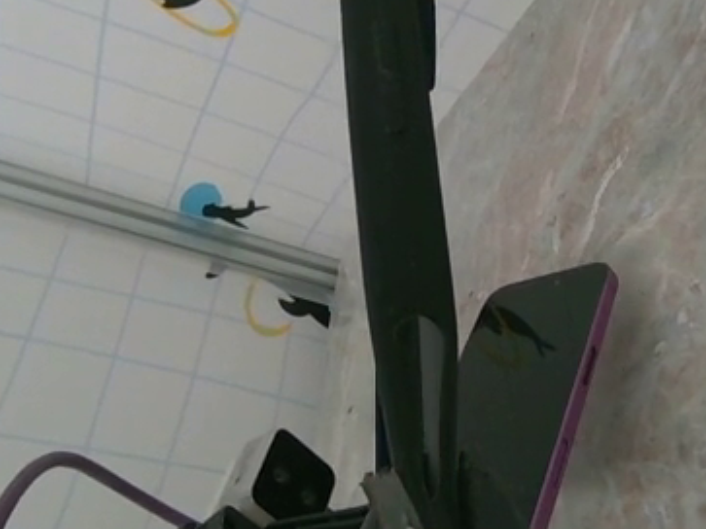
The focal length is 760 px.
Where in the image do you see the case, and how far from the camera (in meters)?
(393,137), 0.085 meters

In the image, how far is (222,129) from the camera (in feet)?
2.394

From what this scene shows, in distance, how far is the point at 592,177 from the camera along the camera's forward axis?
0.379 m

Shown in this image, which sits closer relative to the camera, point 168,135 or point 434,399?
point 434,399

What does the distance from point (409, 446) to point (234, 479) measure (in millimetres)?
308

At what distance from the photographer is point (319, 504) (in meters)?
0.362

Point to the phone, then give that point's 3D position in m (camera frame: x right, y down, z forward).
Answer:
(549, 362), at (0.082, 0.041, 0.315)

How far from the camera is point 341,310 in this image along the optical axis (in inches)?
31.27

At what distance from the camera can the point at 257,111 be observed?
0.700 meters

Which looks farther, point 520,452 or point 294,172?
point 294,172

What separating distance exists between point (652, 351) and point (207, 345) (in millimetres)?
614

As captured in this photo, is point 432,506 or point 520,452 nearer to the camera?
point 432,506

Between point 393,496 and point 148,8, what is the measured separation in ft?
1.971

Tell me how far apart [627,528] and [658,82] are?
0.653 ft

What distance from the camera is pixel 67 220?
836 mm

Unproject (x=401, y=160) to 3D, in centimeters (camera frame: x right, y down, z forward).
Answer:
(0.5, -1.2, 8.4)

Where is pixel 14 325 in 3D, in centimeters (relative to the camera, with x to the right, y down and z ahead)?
(-32.9, 5.9, 78.3)

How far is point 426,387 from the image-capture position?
0.077 metres

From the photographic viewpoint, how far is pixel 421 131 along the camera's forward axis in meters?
0.085
